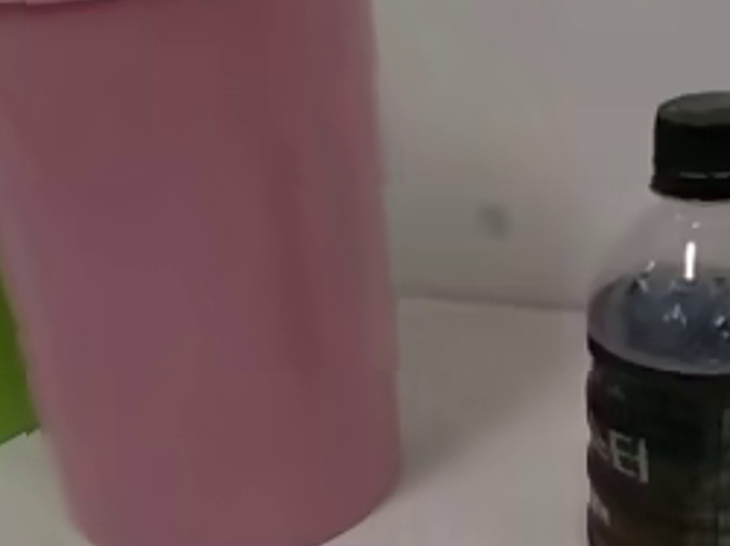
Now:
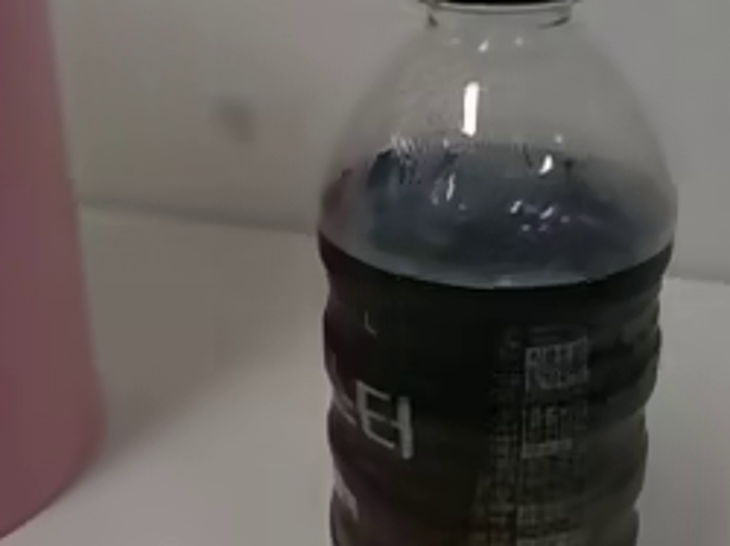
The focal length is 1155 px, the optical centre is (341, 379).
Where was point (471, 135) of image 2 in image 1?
[690, 278]
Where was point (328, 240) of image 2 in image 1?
[594, 340]
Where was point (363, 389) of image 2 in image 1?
[614, 435]
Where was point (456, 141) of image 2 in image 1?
[680, 282]
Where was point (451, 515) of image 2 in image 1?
[672, 520]
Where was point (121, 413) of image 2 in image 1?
[413, 448]
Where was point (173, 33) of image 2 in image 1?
[445, 149]
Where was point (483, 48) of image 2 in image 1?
[697, 224]
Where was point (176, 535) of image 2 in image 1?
[463, 538]
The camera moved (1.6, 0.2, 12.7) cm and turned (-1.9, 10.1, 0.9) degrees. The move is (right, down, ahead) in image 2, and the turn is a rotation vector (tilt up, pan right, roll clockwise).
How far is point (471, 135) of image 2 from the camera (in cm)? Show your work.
Match in image 1: (690, 278)
Lens distortion: small
Corrected for the turn = (690, 278) rotated by (1.9, -10.1, -0.9) degrees = (476, 240)
Shift in y = 240 - 135 = 105 px
Pixels from centre = 240 - 379 = -139 px
Depth = (focal length × move down - pixels from centre × move ahead) / shift = (1155 × 0.2 - (-139) × 12.7) / 105 = (231 - (-1765.3)) / 105 = 1996.3 / 105 = 19.0 cm
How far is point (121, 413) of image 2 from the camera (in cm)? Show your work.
Match in image 1: (413, 448)
Lens distortion: small
Corrected for the turn = (413, 448) rotated by (1.9, -10.1, -0.9) degrees = (210, 410)
Shift in x = 210 - 121 = 89 px
Pixels from centre = 210 - 341 = -131 px
Depth = (focal length × move right - pixels from centre × move ahead) / shift = (1155 × 1.6 - (-131) × 12.7) / 89 = (1848 - (-1663.7)) / 89 = 3511.7 / 89 = 39.5 cm
